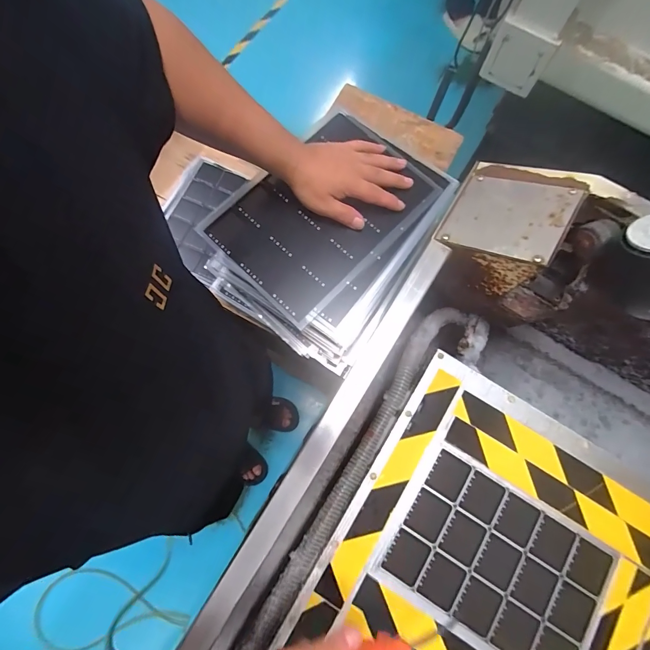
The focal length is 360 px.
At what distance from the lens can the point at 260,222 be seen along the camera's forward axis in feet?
1.56

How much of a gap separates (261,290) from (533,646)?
56.0 cm

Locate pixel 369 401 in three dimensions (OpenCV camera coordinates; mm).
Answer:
(87, 149, 707)

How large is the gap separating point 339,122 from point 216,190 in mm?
414

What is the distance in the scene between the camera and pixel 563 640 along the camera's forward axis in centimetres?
45.2

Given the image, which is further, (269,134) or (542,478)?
(542,478)

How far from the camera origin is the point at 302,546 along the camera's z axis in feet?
1.60

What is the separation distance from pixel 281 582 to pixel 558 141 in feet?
4.08

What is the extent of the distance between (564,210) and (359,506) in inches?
17.27

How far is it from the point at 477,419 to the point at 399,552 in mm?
206

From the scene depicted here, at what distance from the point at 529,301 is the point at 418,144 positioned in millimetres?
357

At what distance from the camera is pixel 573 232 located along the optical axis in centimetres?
41.2

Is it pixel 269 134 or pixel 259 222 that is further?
pixel 259 222

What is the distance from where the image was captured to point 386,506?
48.4cm

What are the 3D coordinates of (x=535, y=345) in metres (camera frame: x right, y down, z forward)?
(0.429, 0.043, 0.737)

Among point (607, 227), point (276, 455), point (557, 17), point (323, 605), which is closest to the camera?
point (607, 227)

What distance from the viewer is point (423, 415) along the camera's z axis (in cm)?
51.5

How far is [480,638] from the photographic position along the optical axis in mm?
451

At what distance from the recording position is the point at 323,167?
451 millimetres

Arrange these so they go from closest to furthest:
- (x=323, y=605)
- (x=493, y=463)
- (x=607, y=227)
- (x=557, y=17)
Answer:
(x=607, y=227) → (x=323, y=605) → (x=493, y=463) → (x=557, y=17)

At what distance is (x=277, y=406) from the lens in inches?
49.97

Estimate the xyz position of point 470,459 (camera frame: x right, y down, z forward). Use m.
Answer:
(0.201, 0.186, 0.499)

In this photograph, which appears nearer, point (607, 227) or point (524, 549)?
point (607, 227)
